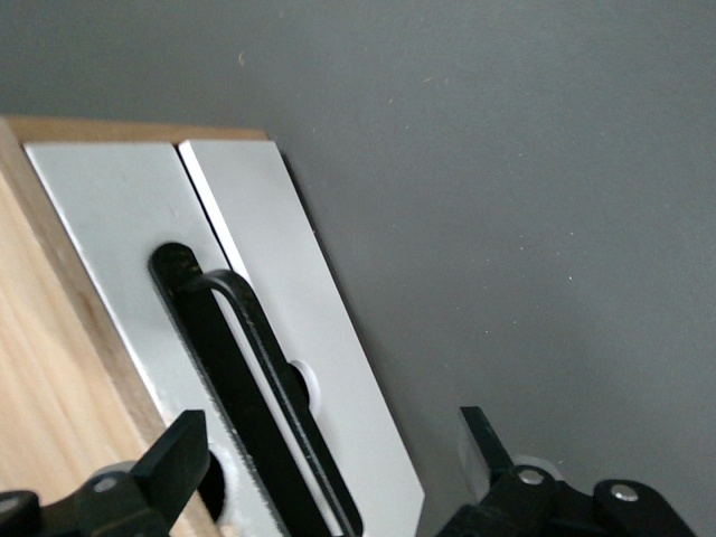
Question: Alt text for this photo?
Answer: A robot gripper's view of a wooden object with pale panels and a black handle on a grey surface.

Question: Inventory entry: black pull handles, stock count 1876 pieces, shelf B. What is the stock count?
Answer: 1876 pieces

Question: What's the distance from my viewpoint to the black bar handle at (x=256, y=379), in cm?
Answer: 23.2

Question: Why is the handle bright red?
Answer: It isn't red; the handle is black.

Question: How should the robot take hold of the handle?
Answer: Grip across its long bar

